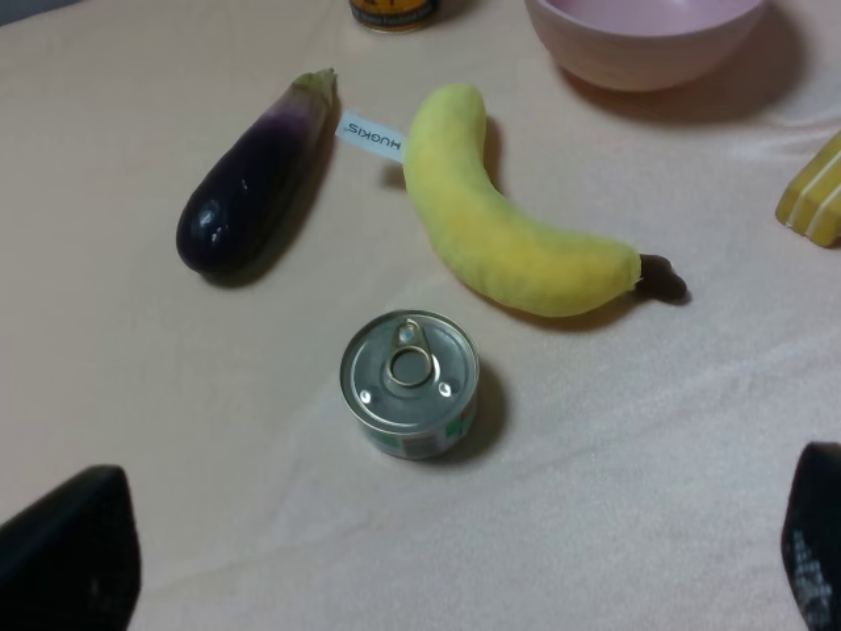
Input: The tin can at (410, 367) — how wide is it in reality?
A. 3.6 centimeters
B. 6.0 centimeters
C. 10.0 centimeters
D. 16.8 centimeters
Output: B
